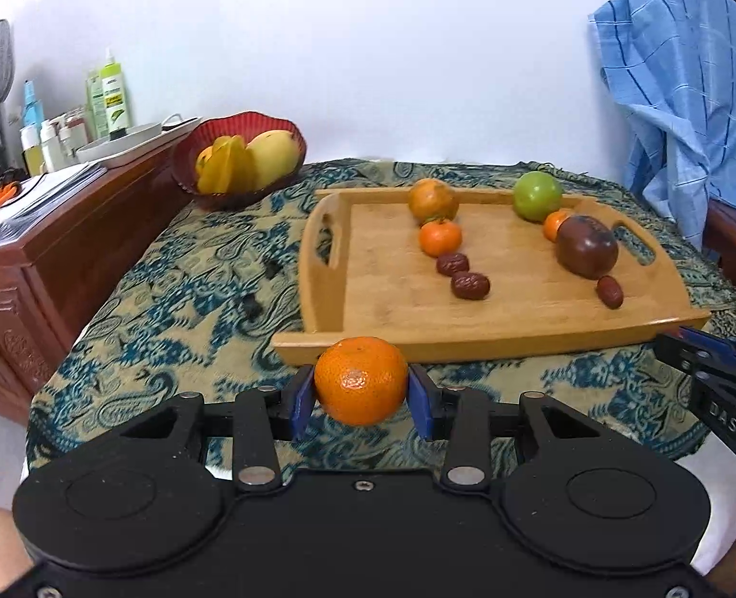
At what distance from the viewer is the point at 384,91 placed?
24.73 inches

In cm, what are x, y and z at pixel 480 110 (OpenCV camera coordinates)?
(23.6, -39.0, 64.5)

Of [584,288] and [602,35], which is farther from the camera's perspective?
[602,35]

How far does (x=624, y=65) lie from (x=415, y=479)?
89.2cm

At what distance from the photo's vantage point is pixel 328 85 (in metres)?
0.62

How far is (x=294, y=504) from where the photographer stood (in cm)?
5.4

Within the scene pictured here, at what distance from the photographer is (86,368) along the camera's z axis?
244 millimetres

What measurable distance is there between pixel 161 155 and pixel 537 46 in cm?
75.8

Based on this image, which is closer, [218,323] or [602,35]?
[218,323]

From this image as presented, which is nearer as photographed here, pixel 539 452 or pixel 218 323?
pixel 539 452

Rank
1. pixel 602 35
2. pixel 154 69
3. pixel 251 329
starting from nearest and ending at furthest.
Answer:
pixel 251 329, pixel 602 35, pixel 154 69

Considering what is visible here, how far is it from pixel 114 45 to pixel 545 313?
38.02 inches

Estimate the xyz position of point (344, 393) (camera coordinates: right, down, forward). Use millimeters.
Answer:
(-9, 35, 131)

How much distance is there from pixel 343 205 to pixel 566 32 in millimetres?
663

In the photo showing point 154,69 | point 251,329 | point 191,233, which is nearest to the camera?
point 251,329

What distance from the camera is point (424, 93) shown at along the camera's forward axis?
2.062ft

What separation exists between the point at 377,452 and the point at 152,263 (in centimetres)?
34.8

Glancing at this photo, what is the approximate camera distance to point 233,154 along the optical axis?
41.2 centimetres

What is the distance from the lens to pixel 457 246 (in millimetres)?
313

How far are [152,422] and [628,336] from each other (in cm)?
29.8

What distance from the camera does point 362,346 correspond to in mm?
144

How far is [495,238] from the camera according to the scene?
0.35 meters

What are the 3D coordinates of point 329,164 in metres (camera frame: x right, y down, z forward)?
(-0.070, -0.246, 0.620)
